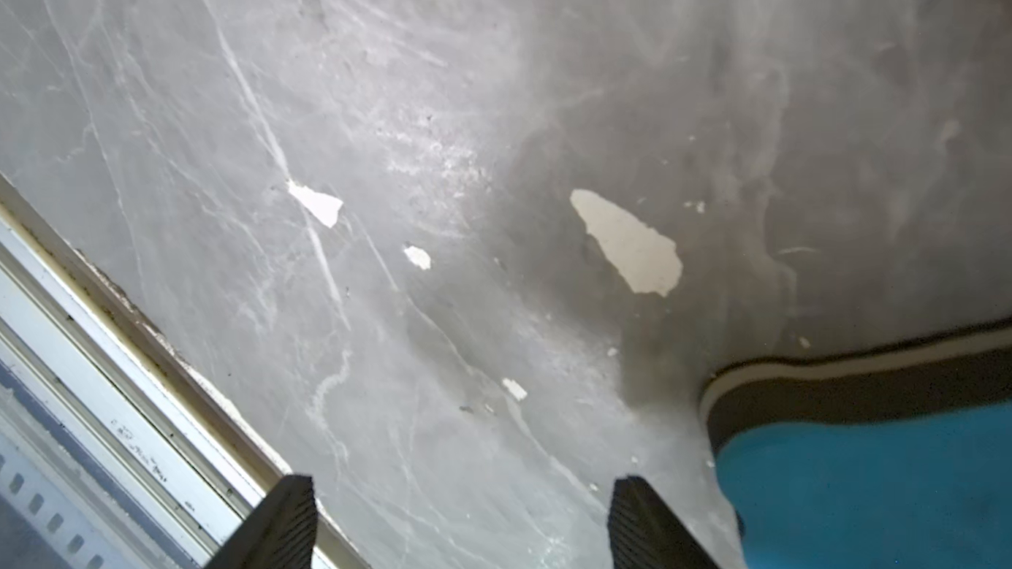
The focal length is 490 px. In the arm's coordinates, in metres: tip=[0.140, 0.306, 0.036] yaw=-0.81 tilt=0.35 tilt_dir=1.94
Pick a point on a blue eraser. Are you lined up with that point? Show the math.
Blue eraser: at (952, 502)
Going straight down, the gripper lands at: (494, 400)
Offset right in the picture ≈ 0.072 m
Offset up in the picture ≈ 0.022 m (measured parallel to the ground, though from here the point appears below the landing spot)
Picture right, in the arm's axes = (cos(yaw), sin(yaw)) = (cos(-0.81), sin(-0.81)) = (0.689, -0.724)
Picture up, in the arm's axes = (-sin(yaw), cos(yaw)) = (0.724, 0.689)
Move = offset right × picture right + offset up × picture up = 0.072 × (0.689, -0.724) + 0.022 × (0.724, 0.689) = (0.066, -0.037) m
Target = tip + move = (0.140, 0.306) + (0.066, -0.037) = (0.206, 0.269) m
Length of the move = √(0.066² + (-0.037)²) = 0.076 m
Lined up (within 0.02 m)? 0.076 ≥ 0.02, so no
